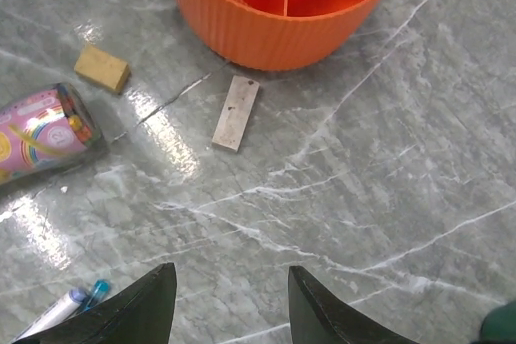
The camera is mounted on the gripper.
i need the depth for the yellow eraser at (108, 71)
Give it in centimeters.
28.0 centimeters.
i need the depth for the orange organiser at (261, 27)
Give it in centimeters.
22.0 centimeters.
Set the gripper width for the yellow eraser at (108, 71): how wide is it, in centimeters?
2.2 centimeters.
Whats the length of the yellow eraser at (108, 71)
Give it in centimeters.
3.5 centimeters.
